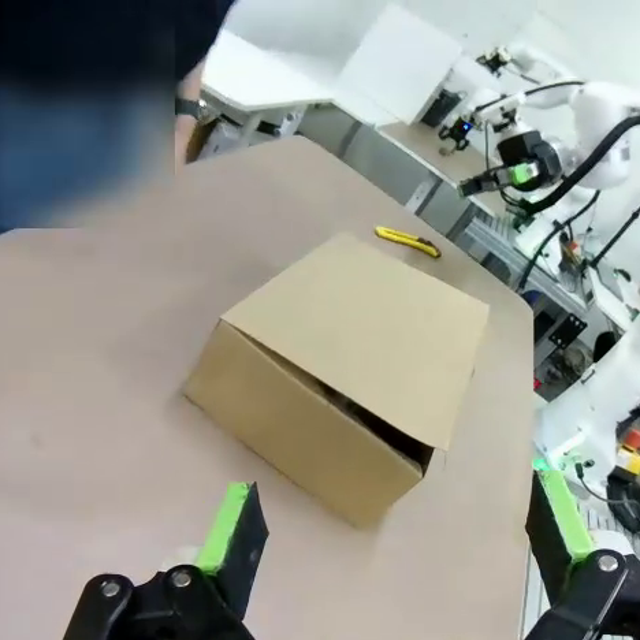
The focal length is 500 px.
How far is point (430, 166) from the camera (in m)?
1.75
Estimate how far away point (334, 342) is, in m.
0.38
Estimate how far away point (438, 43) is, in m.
1.83
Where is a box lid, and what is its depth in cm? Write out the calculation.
Location: (390, 335)
Endpoints: (278, 276), (468, 381)
Span in pixels = √((468 - 278)² + (381 - 276)²) = 217 px
Actual span ≈ 18.3 cm
Depth = focal length × actual span / span in pixels = 500 × 18.3 / 217 = 42.2 cm
